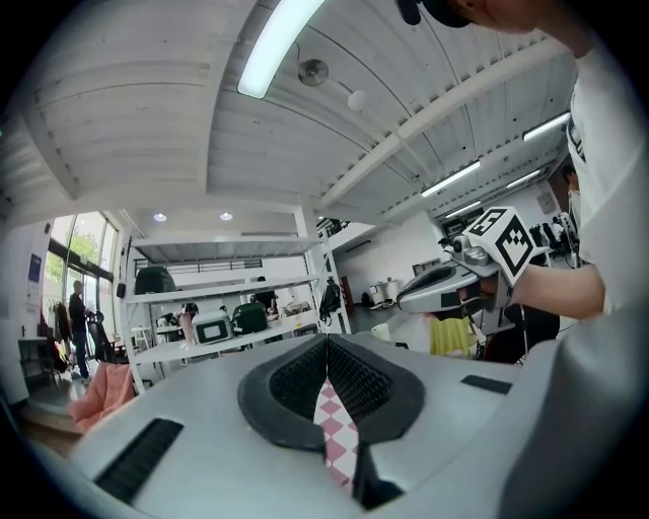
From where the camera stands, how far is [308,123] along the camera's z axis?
1.28 meters

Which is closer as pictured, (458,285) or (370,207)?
(458,285)

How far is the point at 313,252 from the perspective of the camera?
224.6cm

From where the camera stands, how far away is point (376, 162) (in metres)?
1.82

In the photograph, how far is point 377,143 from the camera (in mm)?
1703

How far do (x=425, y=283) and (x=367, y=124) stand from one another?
2010 millimetres

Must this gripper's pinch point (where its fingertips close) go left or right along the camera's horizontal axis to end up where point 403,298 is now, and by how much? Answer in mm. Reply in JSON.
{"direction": "right", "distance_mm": 101}

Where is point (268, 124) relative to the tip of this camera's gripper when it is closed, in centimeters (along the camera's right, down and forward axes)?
(-57.7, -139.9, 107.2)

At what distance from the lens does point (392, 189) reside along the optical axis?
9.539ft

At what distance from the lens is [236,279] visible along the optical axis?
6116mm

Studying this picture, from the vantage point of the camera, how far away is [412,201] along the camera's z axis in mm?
3330

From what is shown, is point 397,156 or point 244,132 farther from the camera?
point 397,156

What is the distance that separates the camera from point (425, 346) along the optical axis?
2013 mm

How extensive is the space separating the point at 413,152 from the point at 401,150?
0.31 m

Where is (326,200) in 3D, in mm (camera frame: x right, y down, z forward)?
(11, -1050, 2634)

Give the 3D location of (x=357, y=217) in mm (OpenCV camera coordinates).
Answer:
(721, -935, 3347)

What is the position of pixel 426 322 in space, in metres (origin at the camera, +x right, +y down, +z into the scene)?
(2.200, 1.400, 2.849)

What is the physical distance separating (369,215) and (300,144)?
2547 mm

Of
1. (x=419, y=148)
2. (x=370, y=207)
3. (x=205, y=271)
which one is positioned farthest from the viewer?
(x=205, y=271)

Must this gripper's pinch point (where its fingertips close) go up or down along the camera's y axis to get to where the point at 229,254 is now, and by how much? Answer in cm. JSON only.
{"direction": "up", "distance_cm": 9.7}

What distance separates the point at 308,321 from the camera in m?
1.41

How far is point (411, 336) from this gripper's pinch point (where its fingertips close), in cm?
325.0

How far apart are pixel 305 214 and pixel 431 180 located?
2.84m

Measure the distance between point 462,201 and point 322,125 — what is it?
193.88 inches

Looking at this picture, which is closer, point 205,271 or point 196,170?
point 196,170

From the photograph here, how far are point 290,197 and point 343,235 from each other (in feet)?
9.60

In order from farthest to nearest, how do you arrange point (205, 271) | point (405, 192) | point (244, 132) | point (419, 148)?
point (205, 271) > point (405, 192) > point (419, 148) > point (244, 132)
